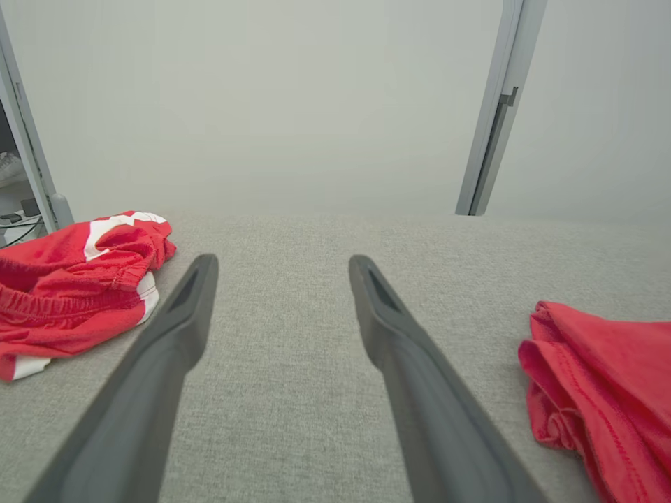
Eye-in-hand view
Q: Which lies at the greater depth: the surface at column 243, row 243 or the surface at column 603, row 351? Reply in plain English.
A: The surface at column 243, row 243 is more distant.
Q: camera to the surface at column 597, row 154 distance pls
In centimeters, please. Reply in plain English.
A: It's about 72.5 cm away.
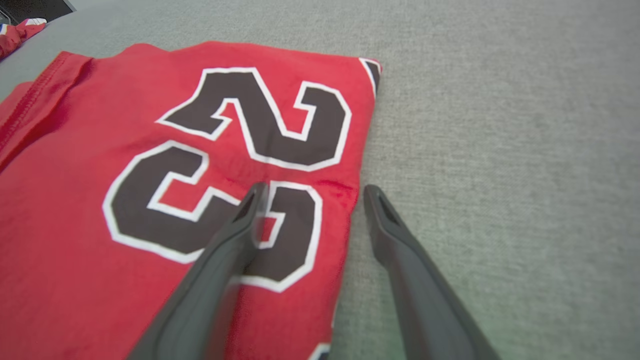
Q: camera to the surface at column 350, row 244 distance pls
In centimeters, please. Reply in plain English.
A: It's about 9.4 cm away.
